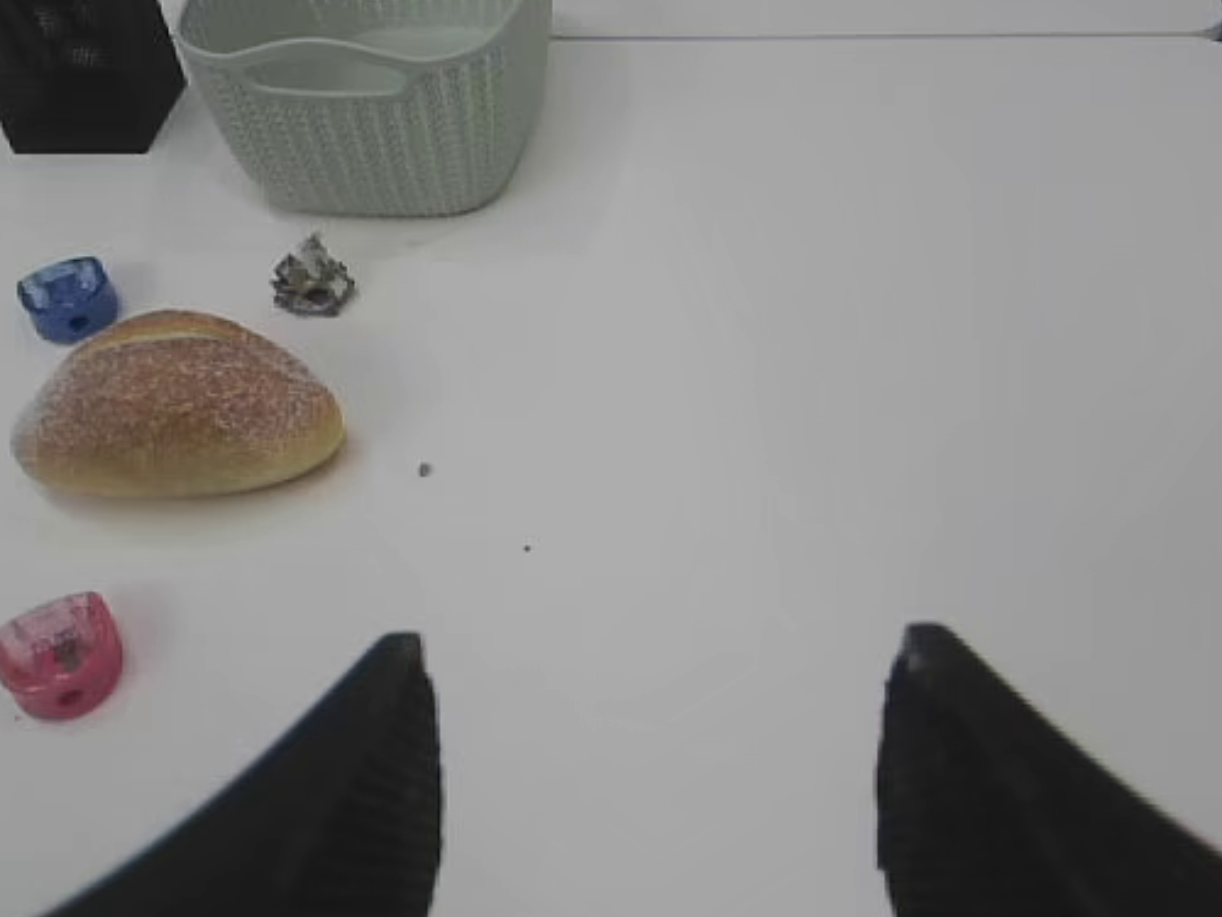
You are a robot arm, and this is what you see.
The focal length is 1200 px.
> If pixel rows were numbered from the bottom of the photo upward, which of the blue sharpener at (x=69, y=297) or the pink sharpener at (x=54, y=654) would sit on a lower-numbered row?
The pink sharpener.
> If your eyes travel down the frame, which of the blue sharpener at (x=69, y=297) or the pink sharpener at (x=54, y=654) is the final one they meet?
The pink sharpener.
